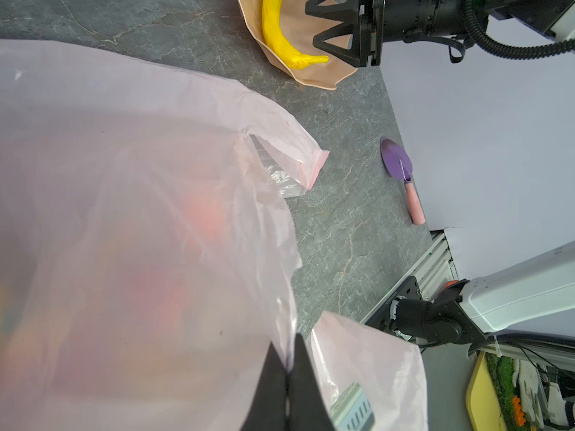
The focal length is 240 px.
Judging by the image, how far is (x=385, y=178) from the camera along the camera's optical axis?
21.67 inches

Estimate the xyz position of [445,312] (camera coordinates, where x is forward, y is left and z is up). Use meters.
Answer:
(0.372, -0.235, -0.135)

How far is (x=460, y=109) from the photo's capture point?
0.56 meters

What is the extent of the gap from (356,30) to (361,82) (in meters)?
0.27

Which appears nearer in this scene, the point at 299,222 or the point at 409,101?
the point at 299,222

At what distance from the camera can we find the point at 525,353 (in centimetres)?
60.7

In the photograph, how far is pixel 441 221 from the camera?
672mm

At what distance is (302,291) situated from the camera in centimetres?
36.4

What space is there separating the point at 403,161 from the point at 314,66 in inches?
12.05

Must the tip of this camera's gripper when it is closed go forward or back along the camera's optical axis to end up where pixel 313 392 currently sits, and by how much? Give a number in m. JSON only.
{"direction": "back", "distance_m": 0.028}

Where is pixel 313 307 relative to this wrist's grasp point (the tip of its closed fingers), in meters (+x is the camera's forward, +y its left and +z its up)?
(0.278, -0.042, -0.083)

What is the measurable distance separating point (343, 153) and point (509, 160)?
37.7 cm

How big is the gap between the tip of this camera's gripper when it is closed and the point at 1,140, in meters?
0.28

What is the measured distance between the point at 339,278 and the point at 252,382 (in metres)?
0.23

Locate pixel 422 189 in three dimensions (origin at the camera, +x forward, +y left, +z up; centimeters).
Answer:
(67.0, -36.4, 6.6)

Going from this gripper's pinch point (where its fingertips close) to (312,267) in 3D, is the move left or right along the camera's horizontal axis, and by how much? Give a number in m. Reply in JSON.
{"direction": "right", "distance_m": 0.042}

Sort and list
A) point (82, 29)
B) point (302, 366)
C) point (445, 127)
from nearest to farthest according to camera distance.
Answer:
point (302, 366) → point (82, 29) → point (445, 127)

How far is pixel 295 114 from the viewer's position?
0.41 metres

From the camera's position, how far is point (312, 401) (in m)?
0.07

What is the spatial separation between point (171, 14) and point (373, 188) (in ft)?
1.44

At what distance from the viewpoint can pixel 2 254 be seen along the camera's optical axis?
0.18 m

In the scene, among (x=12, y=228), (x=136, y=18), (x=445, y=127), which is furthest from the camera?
(x=445, y=127)

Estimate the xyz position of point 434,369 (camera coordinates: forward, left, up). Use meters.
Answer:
(0.551, -0.324, -0.318)

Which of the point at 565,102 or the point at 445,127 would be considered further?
the point at 445,127

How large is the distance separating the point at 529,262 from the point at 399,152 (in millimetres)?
331

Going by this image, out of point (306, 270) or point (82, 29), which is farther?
point (306, 270)

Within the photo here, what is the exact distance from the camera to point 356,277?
444 mm
